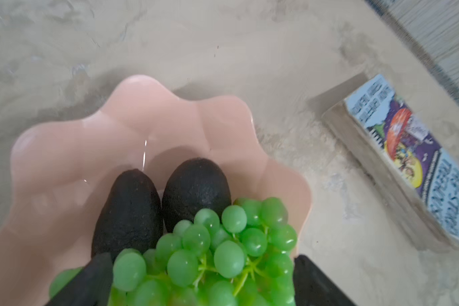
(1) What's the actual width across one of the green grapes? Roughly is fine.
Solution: 2 cm
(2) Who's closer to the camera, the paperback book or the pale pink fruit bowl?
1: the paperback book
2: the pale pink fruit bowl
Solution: 2
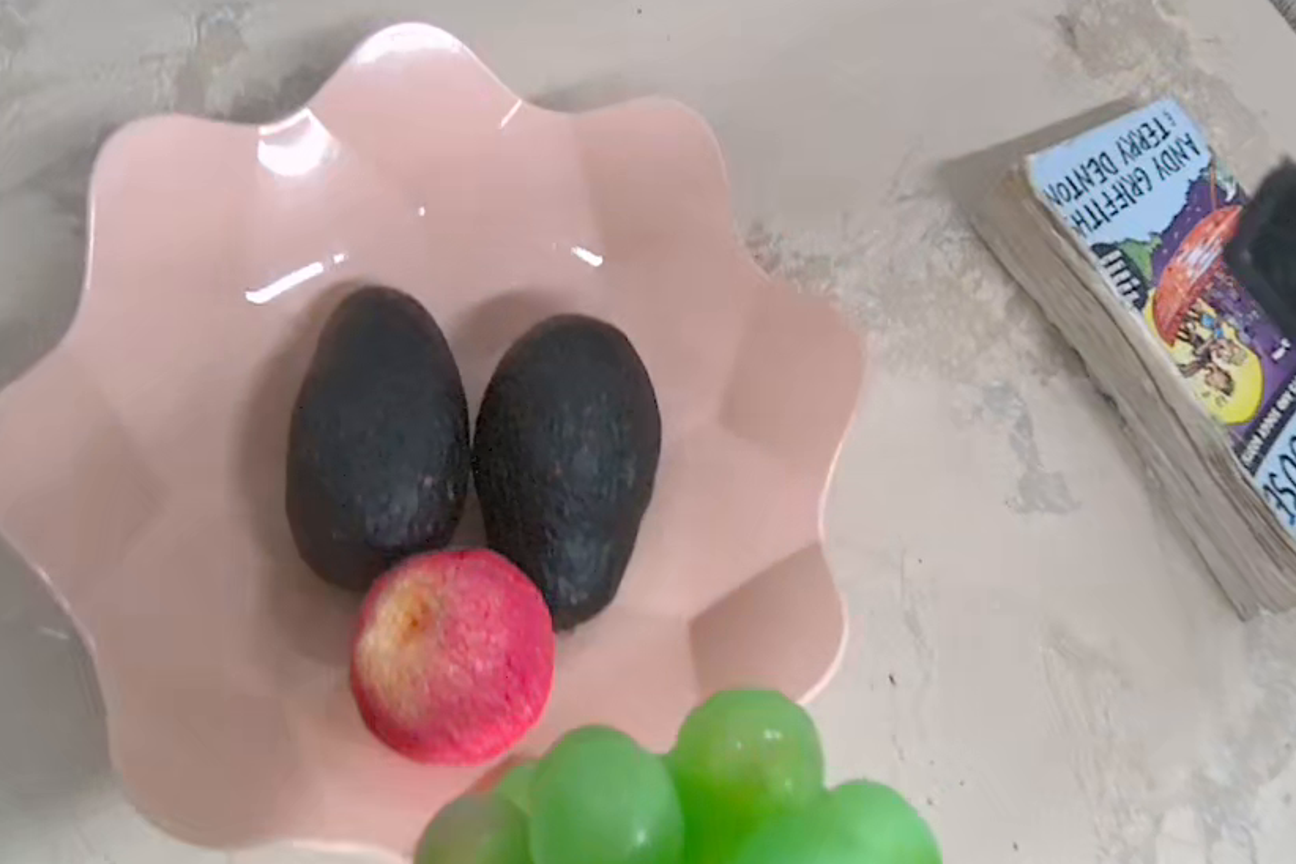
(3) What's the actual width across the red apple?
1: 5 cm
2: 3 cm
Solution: 1
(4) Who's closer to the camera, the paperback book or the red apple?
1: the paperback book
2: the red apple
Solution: 2
